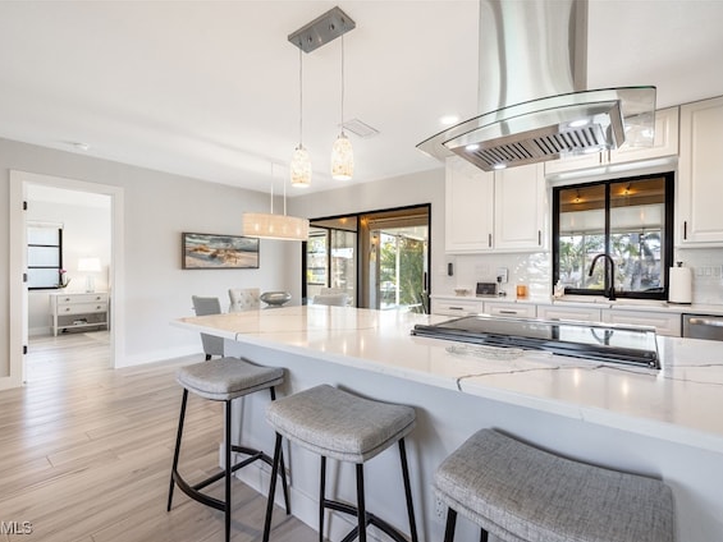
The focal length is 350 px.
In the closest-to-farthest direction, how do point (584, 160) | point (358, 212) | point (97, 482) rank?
1. point (97, 482)
2. point (584, 160)
3. point (358, 212)

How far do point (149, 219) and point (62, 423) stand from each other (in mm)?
2575

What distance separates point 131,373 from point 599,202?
5.24 meters

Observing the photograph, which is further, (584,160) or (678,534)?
(584,160)

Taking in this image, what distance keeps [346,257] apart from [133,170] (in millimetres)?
3051

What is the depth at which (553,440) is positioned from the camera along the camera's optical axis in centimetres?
107

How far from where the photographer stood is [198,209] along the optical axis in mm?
4948

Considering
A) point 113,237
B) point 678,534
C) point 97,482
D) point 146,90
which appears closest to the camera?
point 678,534

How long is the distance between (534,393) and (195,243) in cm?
489

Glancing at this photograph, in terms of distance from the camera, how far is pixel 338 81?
2327 millimetres

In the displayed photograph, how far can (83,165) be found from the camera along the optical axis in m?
3.88

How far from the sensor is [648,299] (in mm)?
3167

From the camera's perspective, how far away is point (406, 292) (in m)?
5.31

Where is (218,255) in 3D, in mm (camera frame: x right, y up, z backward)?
(-2114, 237, -5141)

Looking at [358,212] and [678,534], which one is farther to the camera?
[358,212]

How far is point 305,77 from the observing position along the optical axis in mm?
2284

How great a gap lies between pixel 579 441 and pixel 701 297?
2.75m

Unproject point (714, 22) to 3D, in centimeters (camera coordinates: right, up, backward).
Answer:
(174, 123, -178)

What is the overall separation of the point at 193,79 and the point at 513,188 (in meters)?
2.88

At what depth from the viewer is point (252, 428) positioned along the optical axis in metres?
2.01

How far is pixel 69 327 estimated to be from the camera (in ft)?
20.2

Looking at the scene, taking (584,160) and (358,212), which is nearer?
(584,160)

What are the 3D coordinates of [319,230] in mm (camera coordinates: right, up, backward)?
(-703, 666, -5805)
